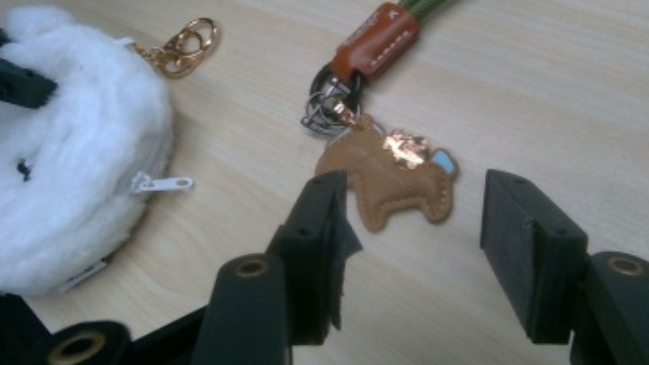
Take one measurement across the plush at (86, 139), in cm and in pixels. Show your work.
Real size ≈ 12.3 cm
Edges: (86, 26), (86, 270)
Apparent size = 270 - 26 = 244 px
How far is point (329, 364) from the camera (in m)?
0.14
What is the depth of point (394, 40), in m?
0.17
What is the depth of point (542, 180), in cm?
13.9
